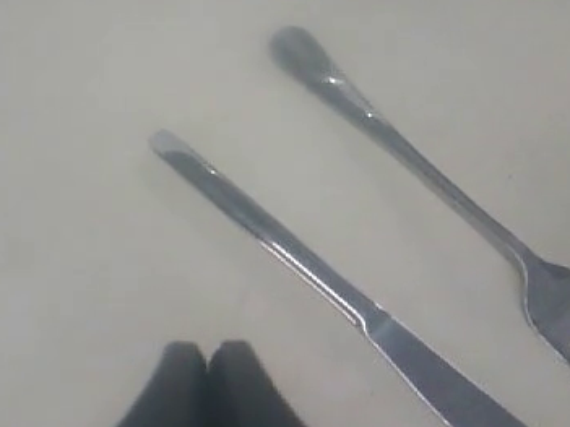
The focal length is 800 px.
Tell me the distance from the camera to the spot at 91,231. Answer: approx. 29.8 cm
What's the range from the camera to the spot at 140,80? Answer: approx. 33.0 cm
Which object lies further away from the lens, the spot at 421,114 or the spot at 122,336? Answer: the spot at 421,114
Find the distance between the spot at 122,336 and the spot at 421,114. Answer: approx. 14.5 cm
Give me the depth of the spot at 195,247. Answer: approx. 29.5 cm
